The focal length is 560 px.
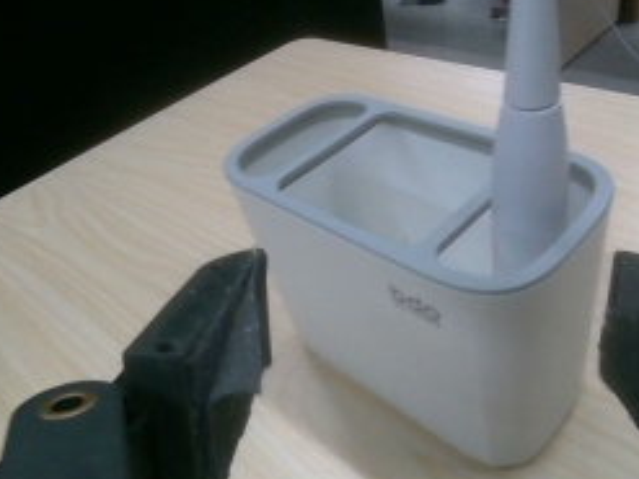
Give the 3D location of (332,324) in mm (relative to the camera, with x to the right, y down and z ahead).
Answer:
(6, 37, 245)

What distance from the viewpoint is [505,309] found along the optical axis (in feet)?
0.507

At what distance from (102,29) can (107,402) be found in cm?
103.4

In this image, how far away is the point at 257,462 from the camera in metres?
0.258

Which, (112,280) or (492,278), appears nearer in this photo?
(492,278)

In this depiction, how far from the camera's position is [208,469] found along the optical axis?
7.3cm

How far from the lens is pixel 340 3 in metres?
1.327

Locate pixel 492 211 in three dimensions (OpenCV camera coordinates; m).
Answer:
(0.057, -0.009, 0.179)

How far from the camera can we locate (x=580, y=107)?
1.371 ft

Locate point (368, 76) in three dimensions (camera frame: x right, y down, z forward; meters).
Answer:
(0.049, -0.156, 0.541)

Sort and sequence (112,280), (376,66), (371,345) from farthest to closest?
(376,66), (112,280), (371,345)

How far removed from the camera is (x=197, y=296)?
8.3cm

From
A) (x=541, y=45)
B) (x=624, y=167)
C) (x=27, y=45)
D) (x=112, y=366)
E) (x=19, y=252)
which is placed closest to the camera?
(x=541, y=45)

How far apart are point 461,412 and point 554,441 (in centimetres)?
5.6

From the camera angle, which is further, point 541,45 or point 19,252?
point 19,252

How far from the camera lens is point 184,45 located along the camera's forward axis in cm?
109.4

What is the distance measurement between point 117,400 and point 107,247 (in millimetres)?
373

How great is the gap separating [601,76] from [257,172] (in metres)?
1.683

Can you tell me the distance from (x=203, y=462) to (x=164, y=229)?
361 mm

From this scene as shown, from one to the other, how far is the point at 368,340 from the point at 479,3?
234.6 centimetres

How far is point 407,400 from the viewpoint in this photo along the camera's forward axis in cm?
23.7

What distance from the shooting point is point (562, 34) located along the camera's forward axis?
1600mm

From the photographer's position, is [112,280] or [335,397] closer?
[335,397]
